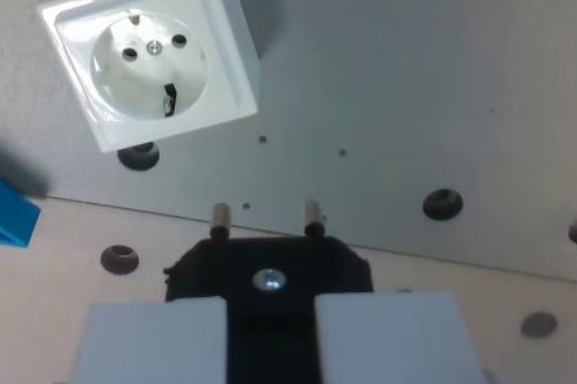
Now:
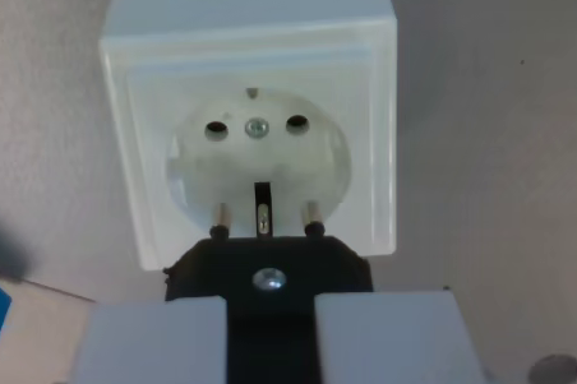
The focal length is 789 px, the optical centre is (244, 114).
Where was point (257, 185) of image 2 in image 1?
[165, 86]
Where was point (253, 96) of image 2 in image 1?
[136, 22]
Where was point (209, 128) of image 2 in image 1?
[125, 53]
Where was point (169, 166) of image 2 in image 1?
[96, 78]
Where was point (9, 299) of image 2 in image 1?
[39, 209]
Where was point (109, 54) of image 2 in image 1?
[45, 14]
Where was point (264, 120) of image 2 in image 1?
[158, 41]
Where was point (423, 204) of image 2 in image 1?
[304, 91]
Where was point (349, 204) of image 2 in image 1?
[213, 82]
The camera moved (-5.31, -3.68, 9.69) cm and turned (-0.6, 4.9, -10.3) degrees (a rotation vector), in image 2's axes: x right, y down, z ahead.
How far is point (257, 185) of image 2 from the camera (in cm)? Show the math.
In image 1: (165, 86)
Lens distortion: small
Without the rotation = (165, 86) rotated by (0.6, -4.9, 10.3) degrees = (104, 57)
Parallax in x = 104 − 257 = -153 px
Pixels from centre = 104 − 244 = -140 px
Depth = (focal length × move right − pixels from centre × move ahead) / parallax = (789 × (-5.31) − (-140) × 9.69) / (-153) = (-4189.59 − (-1356.6)) / (-153) = -2832.99 / (-153) = 18.5 cm
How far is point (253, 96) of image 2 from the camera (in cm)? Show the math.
In image 1: (136, 22)
Lens distortion: small
Without the rotation = (136, 22) rotated by (0.6, -4.9, 10.3) degrees = (86, -12)
Parallax in x = 86 − 253 = -167 px
Pixels from centre = 86 − 244 = -158 px
Depth = (focal length × move right − pixels from centre × move ahead) / parallax = (789 × (-5.31) − (-158) × 9.69) / (-167) = (-4189.59 − (-1531.02)) / (-167) = -2658.57 / (-167) = 15.9 cm
